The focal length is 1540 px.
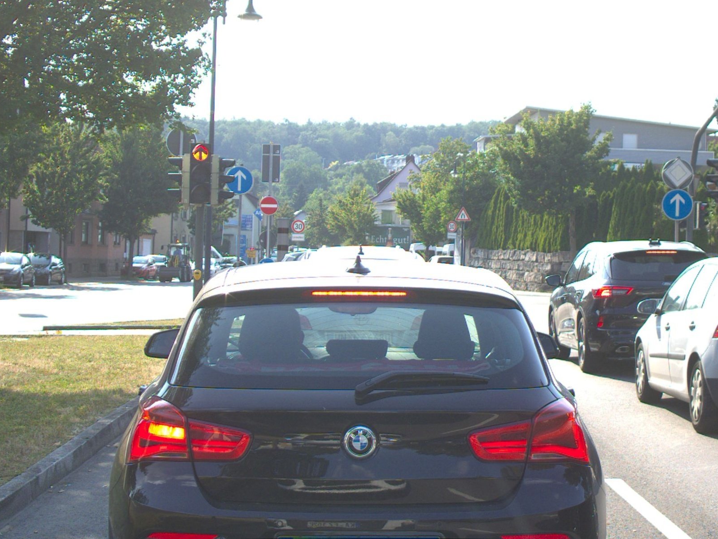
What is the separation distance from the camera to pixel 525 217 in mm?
75685

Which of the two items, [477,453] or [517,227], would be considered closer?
[477,453]

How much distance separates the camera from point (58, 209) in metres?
76.0

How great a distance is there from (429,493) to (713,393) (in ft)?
26.3

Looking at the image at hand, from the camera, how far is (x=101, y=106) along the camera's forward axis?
19557 mm

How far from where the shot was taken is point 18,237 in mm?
78671

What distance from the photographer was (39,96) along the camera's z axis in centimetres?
1637

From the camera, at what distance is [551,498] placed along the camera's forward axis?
4.90 meters

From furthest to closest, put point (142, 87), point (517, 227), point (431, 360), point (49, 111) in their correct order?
point (517, 227) > point (142, 87) > point (49, 111) > point (431, 360)

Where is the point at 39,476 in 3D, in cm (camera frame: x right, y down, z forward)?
(-194, 125, 934)

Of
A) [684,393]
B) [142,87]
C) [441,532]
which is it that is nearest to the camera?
[441,532]

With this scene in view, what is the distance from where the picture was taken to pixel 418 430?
4.85 m

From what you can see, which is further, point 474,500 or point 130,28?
point 130,28

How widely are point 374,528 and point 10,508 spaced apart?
13.0 feet

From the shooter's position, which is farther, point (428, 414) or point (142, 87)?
point (142, 87)

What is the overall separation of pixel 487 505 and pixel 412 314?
0.74m

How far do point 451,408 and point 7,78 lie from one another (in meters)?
14.9

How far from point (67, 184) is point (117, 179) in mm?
3408

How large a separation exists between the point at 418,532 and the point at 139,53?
11.7m

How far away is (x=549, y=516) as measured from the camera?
4.85 metres

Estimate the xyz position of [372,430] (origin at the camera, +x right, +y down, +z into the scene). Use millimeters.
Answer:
(43, 509, 4892)

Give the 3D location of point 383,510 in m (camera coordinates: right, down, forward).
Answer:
(0.08, 0.76, 4.89)

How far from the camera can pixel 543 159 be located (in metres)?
61.4
